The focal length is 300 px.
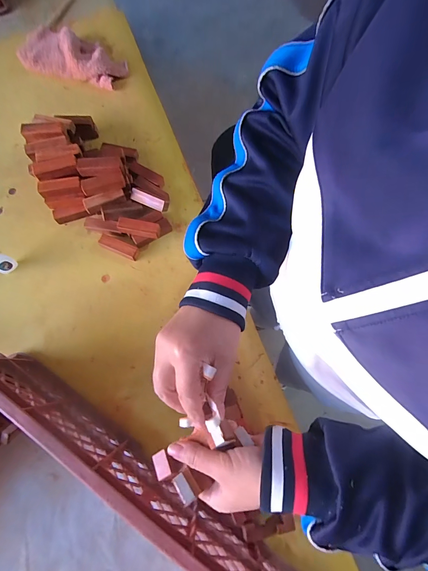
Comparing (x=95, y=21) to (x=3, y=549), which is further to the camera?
(x=95, y=21)

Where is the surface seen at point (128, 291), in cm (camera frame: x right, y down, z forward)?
(-16.3, 1.2, 56.5)

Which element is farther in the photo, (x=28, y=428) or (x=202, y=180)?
(x=202, y=180)

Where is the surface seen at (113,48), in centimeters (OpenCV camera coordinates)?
(-24.4, -57.5, 72.5)

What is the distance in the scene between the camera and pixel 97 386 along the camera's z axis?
0.519 metres

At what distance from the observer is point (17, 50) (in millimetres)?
701

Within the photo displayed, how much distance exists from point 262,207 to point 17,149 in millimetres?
634

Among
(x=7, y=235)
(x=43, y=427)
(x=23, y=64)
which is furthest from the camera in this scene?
(x=23, y=64)

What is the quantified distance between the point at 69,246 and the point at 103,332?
0.193m

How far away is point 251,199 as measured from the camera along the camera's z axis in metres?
0.288

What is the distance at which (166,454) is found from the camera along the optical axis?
280 mm

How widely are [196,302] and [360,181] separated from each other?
0.155m

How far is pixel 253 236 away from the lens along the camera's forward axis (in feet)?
0.917

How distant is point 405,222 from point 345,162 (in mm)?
52

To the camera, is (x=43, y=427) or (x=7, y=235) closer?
(x=43, y=427)

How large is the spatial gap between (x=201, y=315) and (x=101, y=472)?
0.240m

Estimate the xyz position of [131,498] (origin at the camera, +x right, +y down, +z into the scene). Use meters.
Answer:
(-0.091, 0.235, 0.329)

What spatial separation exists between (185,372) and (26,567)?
0.461 metres

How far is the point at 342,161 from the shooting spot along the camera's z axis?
0.192m

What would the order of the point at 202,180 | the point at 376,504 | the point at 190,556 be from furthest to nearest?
the point at 202,180 > the point at 190,556 > the point at 376,504

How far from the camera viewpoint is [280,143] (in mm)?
291

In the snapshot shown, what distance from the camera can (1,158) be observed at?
640mm

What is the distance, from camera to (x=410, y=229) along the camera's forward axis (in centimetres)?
18.0
